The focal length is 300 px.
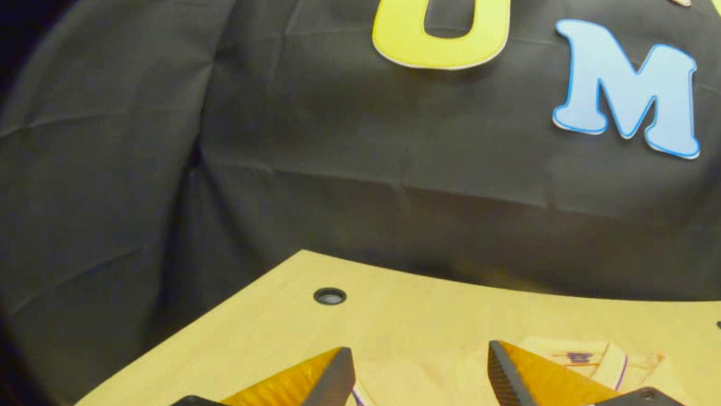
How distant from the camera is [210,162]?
2.110 ft

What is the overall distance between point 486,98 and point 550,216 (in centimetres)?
24.1

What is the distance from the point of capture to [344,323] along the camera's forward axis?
1.054ft

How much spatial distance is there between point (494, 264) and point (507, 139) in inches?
9.38

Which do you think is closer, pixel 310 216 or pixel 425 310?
pixel 425 310

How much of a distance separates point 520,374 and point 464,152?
0.40m

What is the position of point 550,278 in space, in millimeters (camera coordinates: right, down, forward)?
(322, 147, 411)

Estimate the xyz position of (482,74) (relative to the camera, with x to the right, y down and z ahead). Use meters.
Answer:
(0.183, -0.238, 0.399)

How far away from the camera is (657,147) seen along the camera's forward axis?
0.29 m

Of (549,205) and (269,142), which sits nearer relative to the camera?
(549,205)

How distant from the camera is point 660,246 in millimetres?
313

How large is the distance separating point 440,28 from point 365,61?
147 mm

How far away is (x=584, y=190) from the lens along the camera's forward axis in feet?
1.20

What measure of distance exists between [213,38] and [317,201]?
557 mm

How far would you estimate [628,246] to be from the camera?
1.121ft

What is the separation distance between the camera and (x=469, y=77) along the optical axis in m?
0.41

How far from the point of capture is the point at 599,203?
357 millimetres

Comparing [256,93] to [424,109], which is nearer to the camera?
[424,109]

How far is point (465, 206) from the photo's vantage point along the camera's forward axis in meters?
0.45

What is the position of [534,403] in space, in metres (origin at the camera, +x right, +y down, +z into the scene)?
(0.053, 0.076, 0.062)

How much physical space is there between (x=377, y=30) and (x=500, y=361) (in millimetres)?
552
